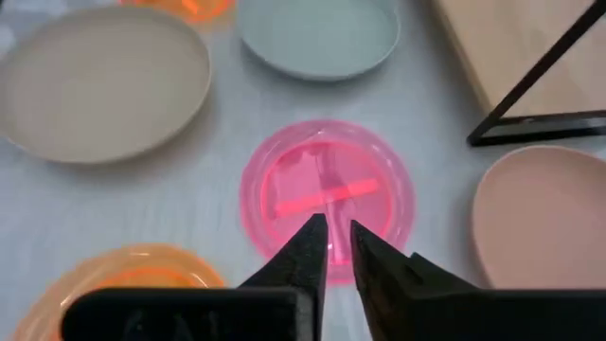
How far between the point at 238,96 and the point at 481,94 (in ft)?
0.79

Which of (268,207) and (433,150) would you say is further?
(433,150)

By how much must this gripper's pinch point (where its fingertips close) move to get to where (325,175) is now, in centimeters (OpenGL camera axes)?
(0.9, 1.5, -17.8)

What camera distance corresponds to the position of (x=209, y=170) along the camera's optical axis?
28.2cm

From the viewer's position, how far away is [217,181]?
10.92 inches

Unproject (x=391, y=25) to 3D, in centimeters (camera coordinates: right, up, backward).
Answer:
(10.2, 17.2, -35.7)

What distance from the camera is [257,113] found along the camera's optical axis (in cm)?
31.2

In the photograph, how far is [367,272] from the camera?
8.3 centimetres

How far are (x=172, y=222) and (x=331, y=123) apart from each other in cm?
17.5

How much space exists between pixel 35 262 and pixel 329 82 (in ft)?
1.01

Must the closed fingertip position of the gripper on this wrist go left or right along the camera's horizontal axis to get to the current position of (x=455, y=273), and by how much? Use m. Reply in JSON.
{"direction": "right", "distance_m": 0.117}

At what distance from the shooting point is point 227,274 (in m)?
0.24

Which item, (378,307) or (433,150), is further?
(433,150)

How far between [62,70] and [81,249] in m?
0.19

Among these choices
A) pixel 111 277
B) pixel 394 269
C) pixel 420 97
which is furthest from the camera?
pixel 420 97

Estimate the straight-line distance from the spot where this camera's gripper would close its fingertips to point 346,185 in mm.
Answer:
178

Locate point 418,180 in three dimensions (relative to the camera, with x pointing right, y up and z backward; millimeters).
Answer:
(109, -8, -292)

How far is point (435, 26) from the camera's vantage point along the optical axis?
1.271 ft

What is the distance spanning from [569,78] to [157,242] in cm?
41.0

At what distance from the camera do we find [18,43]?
290 millimetres

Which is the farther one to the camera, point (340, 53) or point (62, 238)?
point (340, 53)

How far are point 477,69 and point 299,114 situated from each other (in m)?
0.18

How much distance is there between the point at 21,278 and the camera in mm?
232

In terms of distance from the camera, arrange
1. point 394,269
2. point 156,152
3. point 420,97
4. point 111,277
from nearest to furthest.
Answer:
point 394,269 < point 111,277 < point 156,152 < point 420,97

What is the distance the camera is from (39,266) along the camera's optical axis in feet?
0.78

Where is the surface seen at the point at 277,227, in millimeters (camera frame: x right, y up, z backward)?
(-22, -47, -263)

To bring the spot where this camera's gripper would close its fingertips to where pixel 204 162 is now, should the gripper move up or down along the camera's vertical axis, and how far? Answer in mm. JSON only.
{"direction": "up", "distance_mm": 28}
